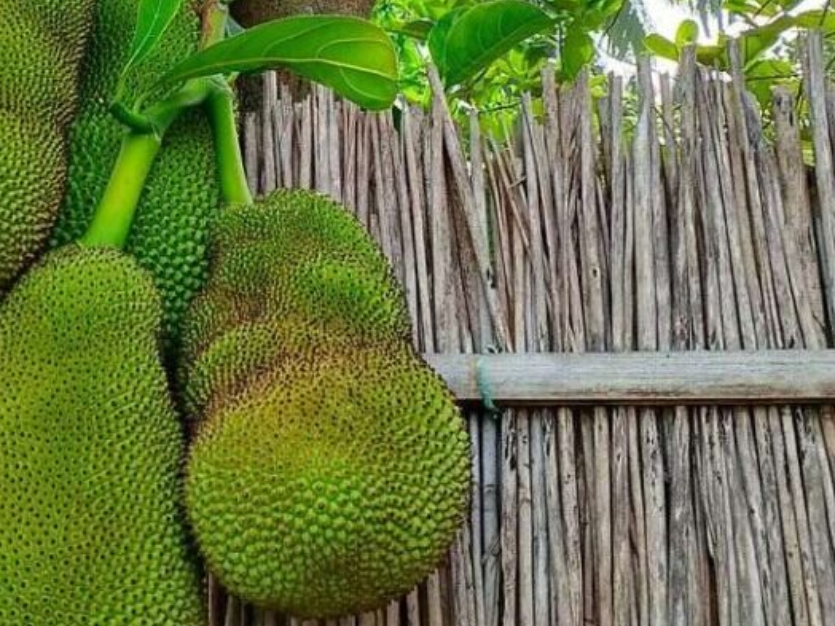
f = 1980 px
Of the green leaf at (308, 56) and the jackfruit at (56, 559), which sits deeper in the scene?
green leaf

Determine the distance from the green leaf at (308, 56) to the jackfruit at (56, 559). Report lengths in cm. Number only.
45

